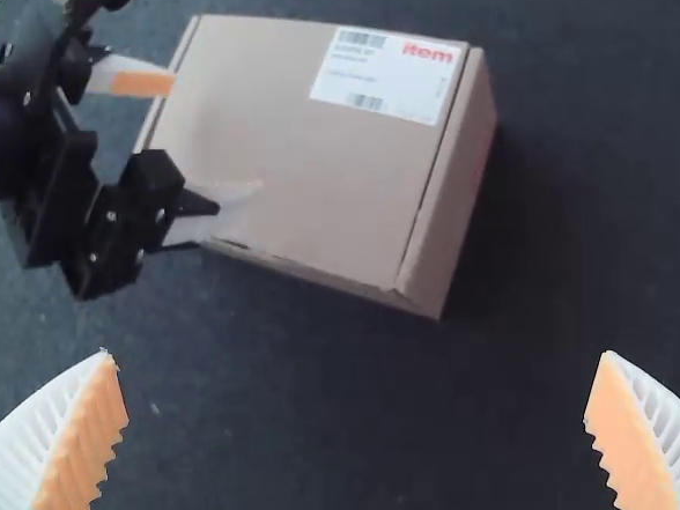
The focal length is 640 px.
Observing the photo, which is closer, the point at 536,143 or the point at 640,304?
the point at 640,304

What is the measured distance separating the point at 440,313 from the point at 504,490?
0.109 meters

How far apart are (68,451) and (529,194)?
312mm

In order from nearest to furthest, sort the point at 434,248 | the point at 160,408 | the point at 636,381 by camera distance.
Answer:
the point at 636,381
the point at 434,248
the point at 160,408

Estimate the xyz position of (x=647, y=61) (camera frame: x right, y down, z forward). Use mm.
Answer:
(198, -127, 350)

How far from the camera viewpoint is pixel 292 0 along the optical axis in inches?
17.47

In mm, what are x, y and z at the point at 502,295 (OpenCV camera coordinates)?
(91, 22, 349)

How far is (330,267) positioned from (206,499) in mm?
191

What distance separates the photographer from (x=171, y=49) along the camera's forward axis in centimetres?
47.0

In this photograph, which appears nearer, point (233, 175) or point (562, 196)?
point (233, 175)

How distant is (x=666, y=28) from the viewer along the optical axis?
0.350 metres

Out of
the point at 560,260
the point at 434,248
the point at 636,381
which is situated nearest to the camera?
the point at 636,381

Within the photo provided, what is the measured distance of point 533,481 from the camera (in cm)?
31.7

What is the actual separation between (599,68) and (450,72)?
135 millimetres

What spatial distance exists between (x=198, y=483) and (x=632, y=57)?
1.293 ft

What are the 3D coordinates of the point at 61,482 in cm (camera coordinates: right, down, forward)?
(-4.7, 3.8, 9.1)

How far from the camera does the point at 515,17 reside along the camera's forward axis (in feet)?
1.263

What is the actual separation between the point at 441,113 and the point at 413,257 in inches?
2.73

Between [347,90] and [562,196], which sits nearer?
[347,90]

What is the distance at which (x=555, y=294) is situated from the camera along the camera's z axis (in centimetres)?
33.9

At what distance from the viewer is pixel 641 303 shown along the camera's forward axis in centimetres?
32.1

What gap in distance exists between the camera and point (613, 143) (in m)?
0.346

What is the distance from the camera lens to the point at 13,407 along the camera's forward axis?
44.3 cm
